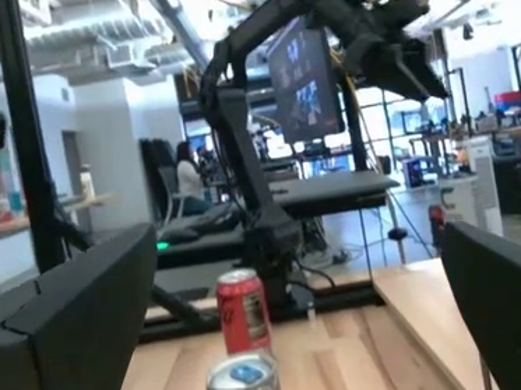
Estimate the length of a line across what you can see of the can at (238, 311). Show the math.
True size ≈ 6.3 cm
Edge pixels: (219, 315), (266, 307)
Size in the image = √((266 − 219)² + (315 − 307)²) = 48 px
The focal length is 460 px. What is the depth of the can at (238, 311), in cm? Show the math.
Depth = focal length × true size ÷ size in the image = 460 × 6.3 ÷ 48 = 60.4 cm
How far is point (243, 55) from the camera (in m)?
0.750
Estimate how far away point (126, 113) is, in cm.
513.9
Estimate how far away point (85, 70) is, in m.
5.165
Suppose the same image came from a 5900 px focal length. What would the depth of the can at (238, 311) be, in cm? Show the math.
Depth = focal length × true size ÷ size in the image = 5900 × 6.3 ÷ 48 = 774.4 cm
